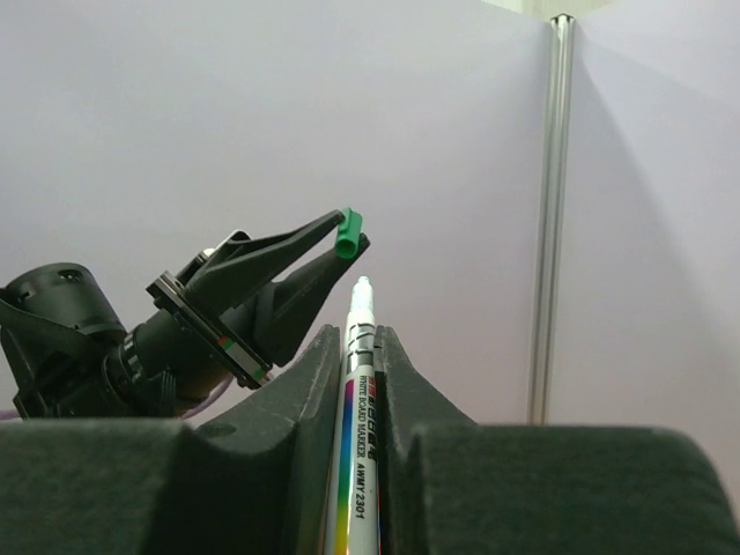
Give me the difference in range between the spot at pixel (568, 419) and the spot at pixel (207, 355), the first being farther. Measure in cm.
62.7
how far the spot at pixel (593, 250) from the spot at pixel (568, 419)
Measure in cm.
31.0
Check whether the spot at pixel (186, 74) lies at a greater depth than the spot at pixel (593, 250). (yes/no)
No
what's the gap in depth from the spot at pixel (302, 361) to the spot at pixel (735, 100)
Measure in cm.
52.0
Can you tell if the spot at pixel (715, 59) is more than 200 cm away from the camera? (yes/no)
No
